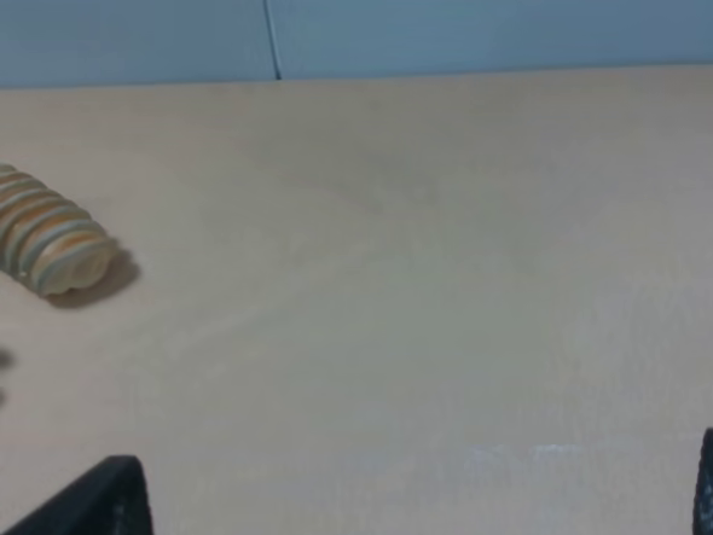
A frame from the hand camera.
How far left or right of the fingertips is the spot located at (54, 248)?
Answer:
19.9 cm to the left.
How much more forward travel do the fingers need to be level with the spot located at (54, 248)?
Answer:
Roughly 34.2 cm.
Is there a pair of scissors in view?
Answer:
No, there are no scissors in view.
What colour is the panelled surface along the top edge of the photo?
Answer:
It is blue.
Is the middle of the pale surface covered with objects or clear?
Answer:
The middle of the pale surface is clear.
